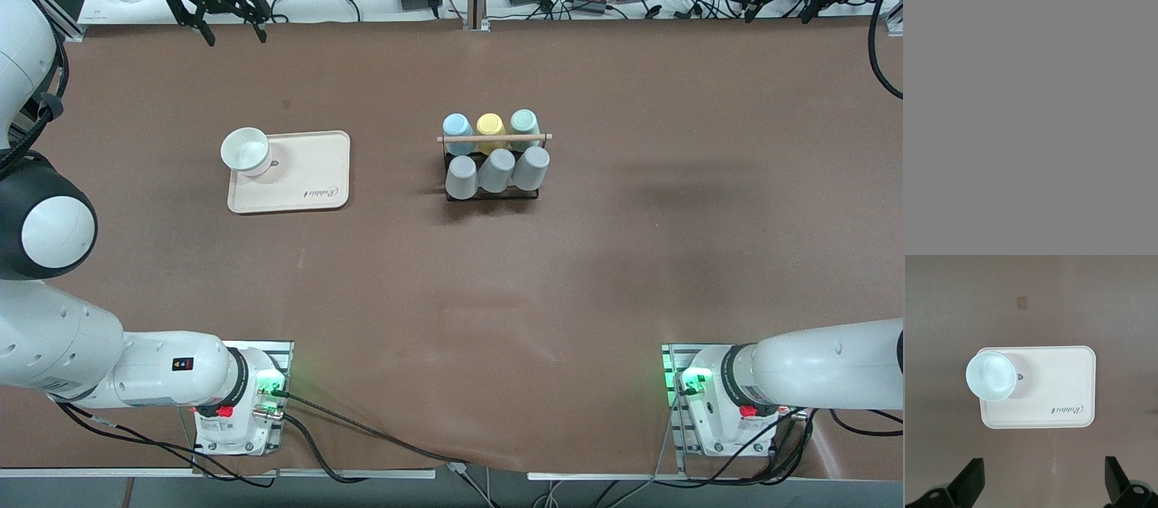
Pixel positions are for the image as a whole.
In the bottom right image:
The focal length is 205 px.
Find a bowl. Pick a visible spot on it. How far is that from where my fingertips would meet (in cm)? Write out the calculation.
Where the fingertips would meet: pixel (1045, 460), depth: about 16.4 cm
Bowl: pixel (991, 375), depth: about 51.9 cm
Ahead = object depth - fingertip depth = 51.9 - 16.4 = 35.5 cm
Right of the fingertips: about -16.0 cm
Down from the fingertips: about -8.4 cm
Distance = sqrt(ahead^2 + right^2 + down^2) = sqrt(35.5^2 + (-16.0)^2 + (-8.4)^2) = 39.8 cm
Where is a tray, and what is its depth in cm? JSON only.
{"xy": [1056, 387], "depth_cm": 54.6}
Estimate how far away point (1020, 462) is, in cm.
59.7
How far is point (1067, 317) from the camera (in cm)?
50.8
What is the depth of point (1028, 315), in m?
0.51
